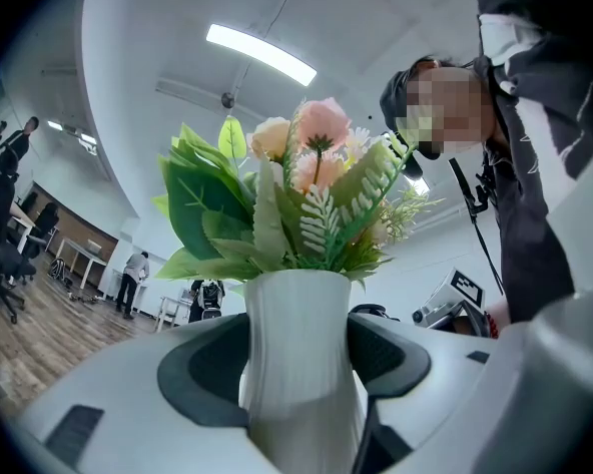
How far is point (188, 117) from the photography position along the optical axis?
5.639ft

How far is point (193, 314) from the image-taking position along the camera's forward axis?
4.999ft

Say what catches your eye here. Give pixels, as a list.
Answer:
- white ribbed vase (301,383)
- flowers (305,201)

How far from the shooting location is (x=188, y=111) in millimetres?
1629

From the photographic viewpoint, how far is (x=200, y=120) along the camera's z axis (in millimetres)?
1786
